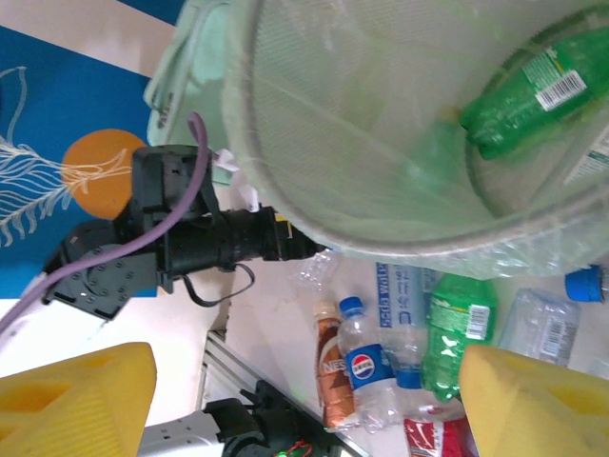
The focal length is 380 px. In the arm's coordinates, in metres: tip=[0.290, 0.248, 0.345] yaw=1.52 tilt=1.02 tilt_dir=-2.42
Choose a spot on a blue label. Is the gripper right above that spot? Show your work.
Blue label: pixel (368, 366)
Spot straight below the gripper: (605, 319)
Gap right in the image ~ -0.213 m
Gap up in the image ~ -0.060 m
Image right, in the arm's axes = (cos(yaw), sin(yaw)) = (cos(1.52), sin(1.52)) = (0.051, 0.999)
Image up, in the arm's axes = (-sin(yaw), cos(yaw)) = (-0.999, 0.051)
Move = gap right * image right + gap up * image up = -0.213 * (0.051, 0.999) + (-0.060) * (-0.999, 0.051) = (0.049, -0.216) m
New position = tip + move = (0.290, 0.248) + (0.049, -0.216) = (0.339, 0.032) m
Distance to move = sqrt(0.049**2 + (-0.216)**2) = 0.221 m
Lined up (within 0.02 m)? 0.221 >= 0.02, so no
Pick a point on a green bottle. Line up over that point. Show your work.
Green bottle: pixel (565, 78)
Spot straight below the gripper: (605, 319)
Gap right in the image ~ 0.006 m (measured in the arm's xy plane; from this camera angle, the point appears left of the landing spot)
Gap up in the image ~ 0.192 m
Image right, in the arm's axes = (cos(yaw), sin(yaw)) = (cos(1.52), sin(1.52)) = (0.051, 0.999)
Image up, in the arm's axes = (-sin(yaw), cos(yaw)) = (-0.999, 0.051)
Move = gap right * image right + gap up * image up = 0.006 * (0.051, 0.999) + 0.192 * (-0.999, 0.051) = (-0.192, 0.016) m
New position = tip + move = (0.290, 0.248) + (-0.192, 0.016) = (0.098, 0.264) m
Distance to move = sqrt((-0.192)**2 + 0.016**2) = 0.193 m
Lined up already (within 0.02 m)? 0.193 >= 0.02, so no
